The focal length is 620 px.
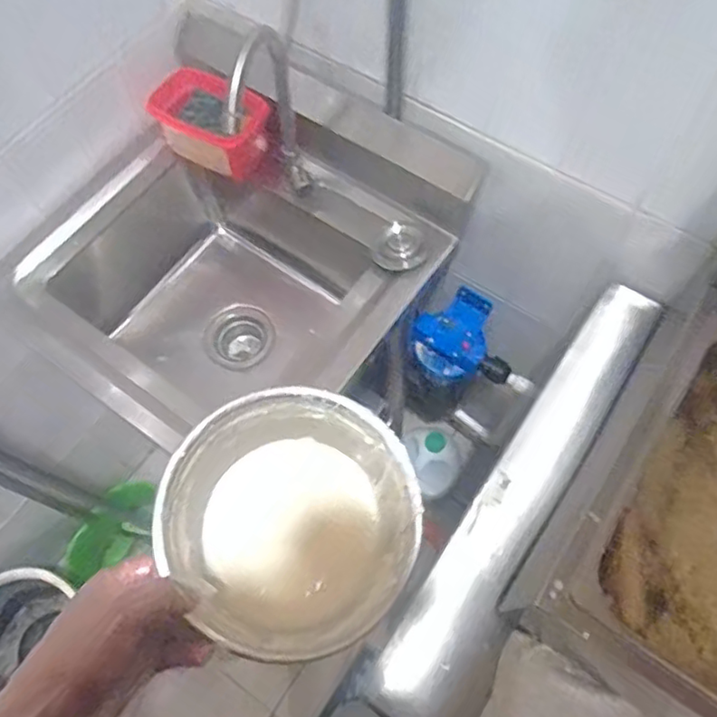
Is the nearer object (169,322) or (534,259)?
(534,259)

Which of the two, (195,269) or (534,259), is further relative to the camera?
(195,269)

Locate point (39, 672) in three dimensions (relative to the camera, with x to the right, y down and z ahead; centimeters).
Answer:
(-19.2, 18.8, 37.2)

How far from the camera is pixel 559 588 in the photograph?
502mm

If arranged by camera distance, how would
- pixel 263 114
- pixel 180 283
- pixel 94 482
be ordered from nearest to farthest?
1. pixel 263 114
2. pixel 180 283
3. pixel 94 482

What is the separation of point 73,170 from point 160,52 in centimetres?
22.1

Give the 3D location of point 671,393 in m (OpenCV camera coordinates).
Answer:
(0.286, 0.032, 0.566)

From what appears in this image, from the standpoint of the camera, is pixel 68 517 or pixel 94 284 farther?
pixel 68 517

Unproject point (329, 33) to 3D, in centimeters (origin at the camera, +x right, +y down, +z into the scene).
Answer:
(-3.8, -43.4, 82.8)

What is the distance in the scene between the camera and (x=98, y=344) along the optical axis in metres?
1.043

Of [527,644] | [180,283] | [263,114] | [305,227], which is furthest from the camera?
[305,227]

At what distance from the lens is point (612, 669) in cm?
63.0

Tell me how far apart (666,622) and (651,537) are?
72mm

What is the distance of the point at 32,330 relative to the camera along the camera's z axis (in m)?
0.935

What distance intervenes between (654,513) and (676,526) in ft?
0.074

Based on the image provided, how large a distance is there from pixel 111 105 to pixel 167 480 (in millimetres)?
661

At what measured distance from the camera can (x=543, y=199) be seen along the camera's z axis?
0.806 m

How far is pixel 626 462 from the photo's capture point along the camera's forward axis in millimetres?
538

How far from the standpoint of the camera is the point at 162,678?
122.7 cm

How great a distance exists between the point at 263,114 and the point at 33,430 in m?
0.705

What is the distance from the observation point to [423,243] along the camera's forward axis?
0.852 meters

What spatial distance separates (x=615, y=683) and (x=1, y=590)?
3.786ft

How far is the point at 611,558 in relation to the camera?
567 millimetres
